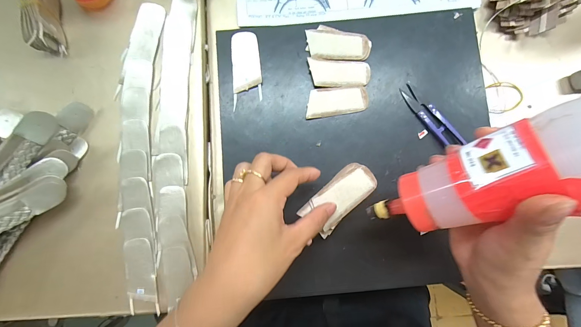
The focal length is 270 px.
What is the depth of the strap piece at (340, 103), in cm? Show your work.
Edge pixels: (306, 105), (368, 97)
Physical size: about 6.9 cm
Size in pixels = sqrt((368 - 306)^2 + (105 - 97)^2) = 63 px
Depth = focal length * physical size / size in pixels = 270 * 6.9 / 63 = 29.6 cm
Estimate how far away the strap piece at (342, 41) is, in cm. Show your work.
Edge pixels: (306, 40), (371, 46)
Physical size: about 7.4 cm
Size in pixels = sqrt((371 - 306)^2 + (46 - 40)^2) = 65 px
Depth = focal length * physical size / size in pixels = 270 * 7.4 / 65 = 30.7 cm
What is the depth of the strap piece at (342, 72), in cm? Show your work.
Edge pixels: (308, 69), (371, 74)
Physical size: about 7.0 cm
Size in pixels = sqrt((371 - 308)^2 + (74 - 69)^2) = 63 px
Depth = focal length * physical size / size in pixels = 270 * 7.0 / 63 = 30.0 cm
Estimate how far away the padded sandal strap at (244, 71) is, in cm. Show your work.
Edge pixels: (231, 36), (234, 111)
Physical size: about 8.5 cm
Size in pixels = sqrt((234 - 231)^2 + (111 - 36)^2) = 75 px
Depth = focal length * physical size / size in pixels = 270 * 8.5 / 75 = 30.6 cm
